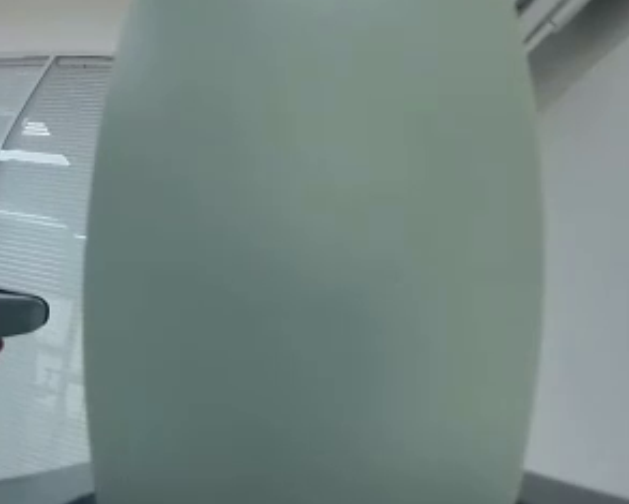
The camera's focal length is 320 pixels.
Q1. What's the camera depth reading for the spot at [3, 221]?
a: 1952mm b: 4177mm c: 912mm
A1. c

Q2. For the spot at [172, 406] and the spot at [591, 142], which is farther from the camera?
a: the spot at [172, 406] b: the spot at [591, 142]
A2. b

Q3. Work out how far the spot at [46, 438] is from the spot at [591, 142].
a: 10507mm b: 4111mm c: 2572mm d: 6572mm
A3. c

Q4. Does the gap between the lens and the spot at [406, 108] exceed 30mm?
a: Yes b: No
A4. a

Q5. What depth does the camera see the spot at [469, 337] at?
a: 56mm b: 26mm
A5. a

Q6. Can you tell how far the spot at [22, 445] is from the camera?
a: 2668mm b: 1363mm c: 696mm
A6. c

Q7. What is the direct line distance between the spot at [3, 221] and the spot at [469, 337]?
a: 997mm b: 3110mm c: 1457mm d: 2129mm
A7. c

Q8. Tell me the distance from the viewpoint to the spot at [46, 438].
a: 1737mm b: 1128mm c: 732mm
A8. c

